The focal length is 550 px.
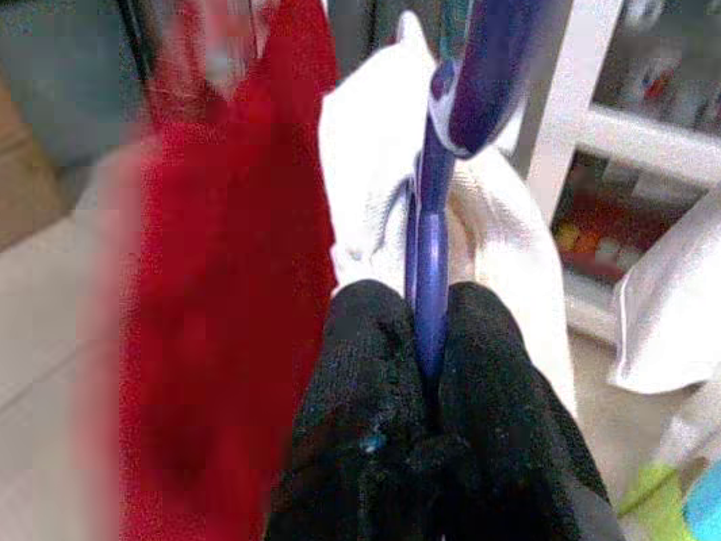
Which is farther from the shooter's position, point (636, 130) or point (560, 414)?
point (636, 130)

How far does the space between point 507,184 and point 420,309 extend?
47 millimetres

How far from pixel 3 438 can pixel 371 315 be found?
105.6cm

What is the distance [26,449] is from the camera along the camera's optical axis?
2.962 feet

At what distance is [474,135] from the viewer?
0.060 metres

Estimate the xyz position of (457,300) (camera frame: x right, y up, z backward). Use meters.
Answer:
(0.015, -0.005, -0.086)

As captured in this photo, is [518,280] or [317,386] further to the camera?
[518,280]

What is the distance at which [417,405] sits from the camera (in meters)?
0.066

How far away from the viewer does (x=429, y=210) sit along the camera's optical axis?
86 millimetres

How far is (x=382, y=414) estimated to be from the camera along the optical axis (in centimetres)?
6.1

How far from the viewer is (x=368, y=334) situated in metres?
0.073

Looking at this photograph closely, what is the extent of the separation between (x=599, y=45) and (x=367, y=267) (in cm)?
74.9

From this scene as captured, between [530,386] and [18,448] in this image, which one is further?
[18,448]

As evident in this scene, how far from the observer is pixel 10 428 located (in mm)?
926

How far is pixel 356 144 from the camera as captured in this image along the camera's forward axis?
12.1 centimetres

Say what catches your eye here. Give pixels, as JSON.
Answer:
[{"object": "purple hanger", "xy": [425, 260]}]

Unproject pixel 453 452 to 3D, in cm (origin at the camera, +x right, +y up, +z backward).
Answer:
(1.1, -2.1, -6.2)

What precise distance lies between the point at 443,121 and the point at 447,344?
3.2cm
